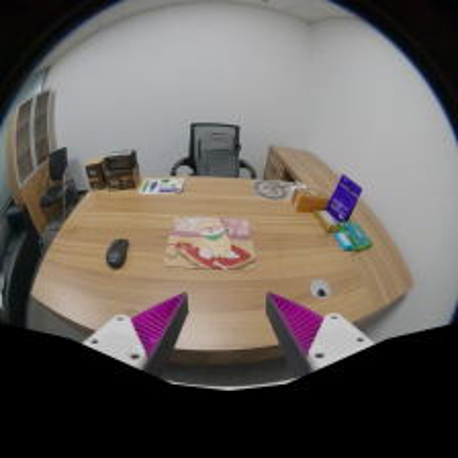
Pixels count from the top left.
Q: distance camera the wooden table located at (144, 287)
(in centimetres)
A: Its depth is about 39.5 cm.
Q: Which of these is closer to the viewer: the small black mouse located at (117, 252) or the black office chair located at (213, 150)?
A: Closer: the small black mouse
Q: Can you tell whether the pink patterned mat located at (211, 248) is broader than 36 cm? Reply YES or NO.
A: NO
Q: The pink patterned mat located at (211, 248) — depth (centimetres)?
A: It's about 51.6 cm away.
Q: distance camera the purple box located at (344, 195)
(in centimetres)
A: It's roughly 64.7 cm from the lens.
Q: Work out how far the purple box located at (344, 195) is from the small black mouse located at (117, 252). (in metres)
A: ~0.864 m
